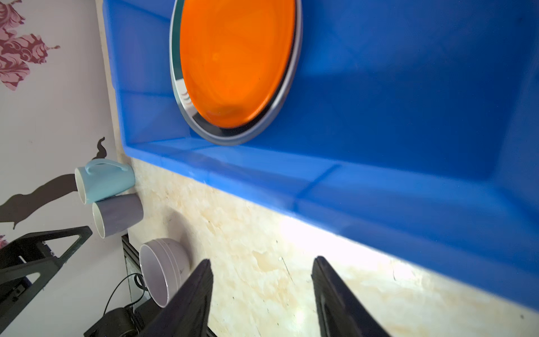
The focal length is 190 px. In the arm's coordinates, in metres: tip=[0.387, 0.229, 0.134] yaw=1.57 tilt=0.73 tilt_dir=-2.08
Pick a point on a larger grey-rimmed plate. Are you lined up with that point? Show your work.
Larger grey-rimmed plate: pixel (221, 136)
Where the gripper would land, going straight down: (334, 200)
Gap right in the image: about -0.116 m
Gap up in the image: about 0.059 m
Image right, in the arm's axes = (cos(yaw), sin(yaw)) = (cos(1.57), sin(1.57)) = (0.001, 1.000)
Image up, in the arm's axes = (-sin(yaw), cos(yaw)) = (-1.000, 0.001)
Move = gap right * image right + gap up * image up = -0.116 * (0.001, 1.000) + 0.059 * (-1.000, 0.001) = (-0.059, -0.116) m
Target = tip + move = (0.387, 0.229) + (-0.059, -0.116) = (0.328, 0.113) m
Distance to move = sqrt((-0.059)^2 + (-0.116)^2) = 0.130 m
Lined up (within 0.02 m)? 0.130 >= 0.02, so no
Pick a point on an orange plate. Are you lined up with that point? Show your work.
Orange plate: pixel (236, 35)
Where the gripper would land, going straight down: (334, 200)
Gap right in the image: about -0.086 m
Gap up in the image: about 0.150 m
Image right, in the arm's axes = (cos(yaw), sin(yaw)) = (cos(1.57), sin(1.57)) = (0.001, 1.000)
Image up, in the arm's axes = (-sin(yaw), cos(yaw)) = (-1.000, 0.001)
Move = gap right * image right + gap up * image up = -0.086 * (0.001, 1.000) + 0.150 * (-1.000, 0.001) = (-0.150, -0.086) m
Target = tip + move = (0.387, 0.229) + (-0.150, -0.086) = (0.237, 0.143) m
Distance to move = sqrt((-0.150)^2 + (-0.086)^2) = 0.173 m
Lined up (within 0.02 m)? 0.173 >= 0.02, so no
